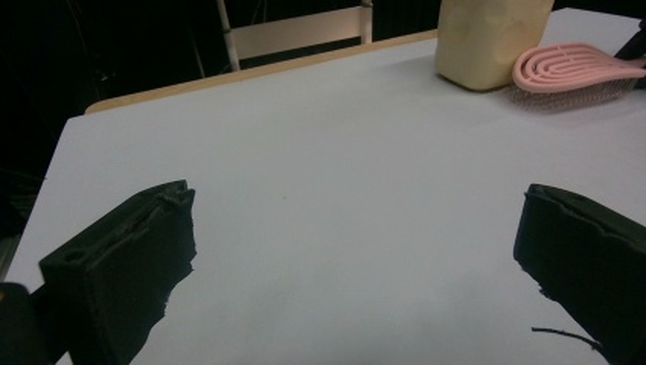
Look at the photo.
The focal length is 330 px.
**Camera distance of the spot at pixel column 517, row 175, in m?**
Its depth is about 0.241 metres.

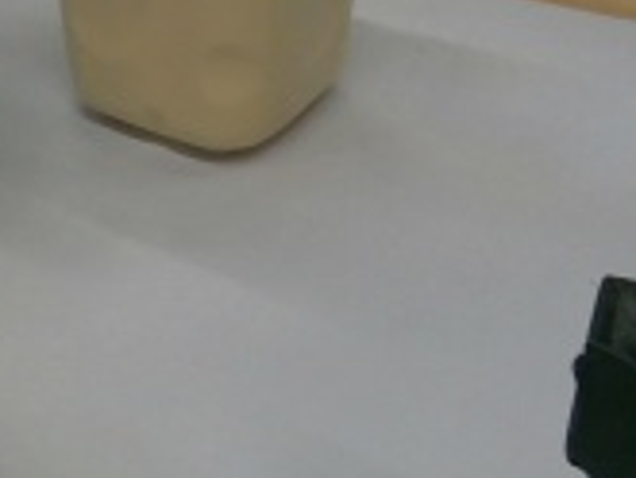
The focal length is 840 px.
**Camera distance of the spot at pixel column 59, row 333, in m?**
Its depth is about 0.216 metres.

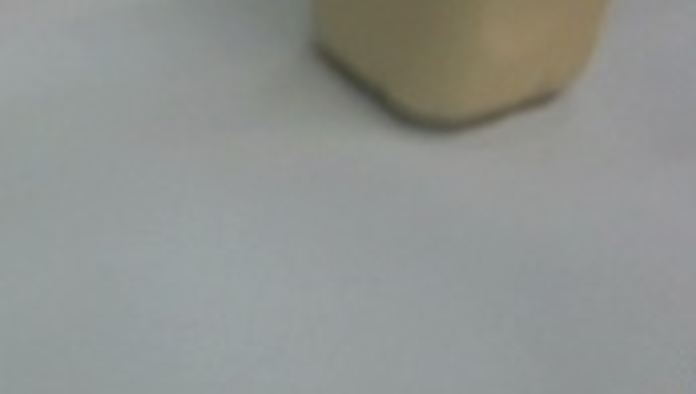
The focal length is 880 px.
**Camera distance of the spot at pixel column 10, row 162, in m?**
Its depth is about 0.269 metres.

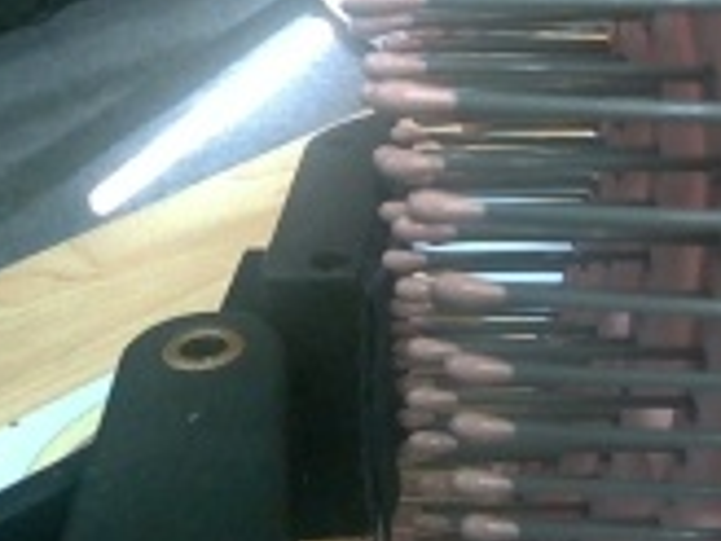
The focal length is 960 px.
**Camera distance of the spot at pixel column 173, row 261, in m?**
Its depth is about 0.377 metres.

